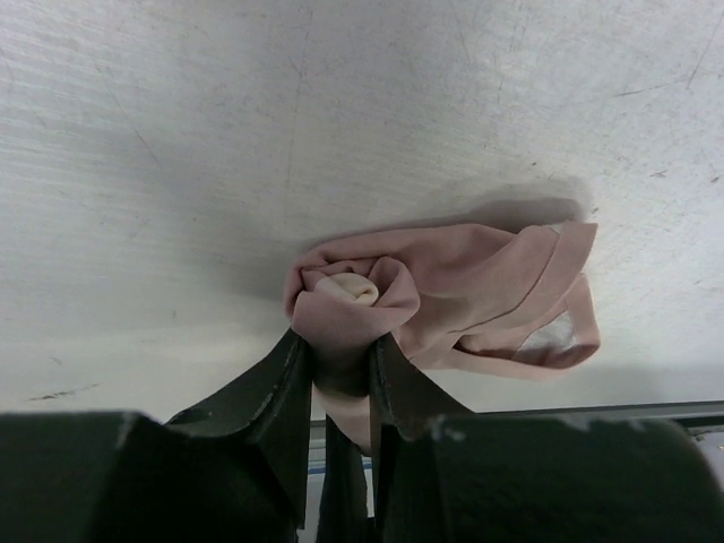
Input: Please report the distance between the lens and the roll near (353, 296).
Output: The roll near (353, 296) sits about 13 centimetres away.
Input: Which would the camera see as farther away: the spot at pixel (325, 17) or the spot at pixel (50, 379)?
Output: The spot at pixel (50, 379) lies farther out.
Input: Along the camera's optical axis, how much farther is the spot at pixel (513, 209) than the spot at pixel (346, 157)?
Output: Roughly 3 centimetres.
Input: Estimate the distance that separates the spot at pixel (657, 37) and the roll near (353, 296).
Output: They're about 9 centimetres apart.
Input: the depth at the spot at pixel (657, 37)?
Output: Roughly 10 centimetres.
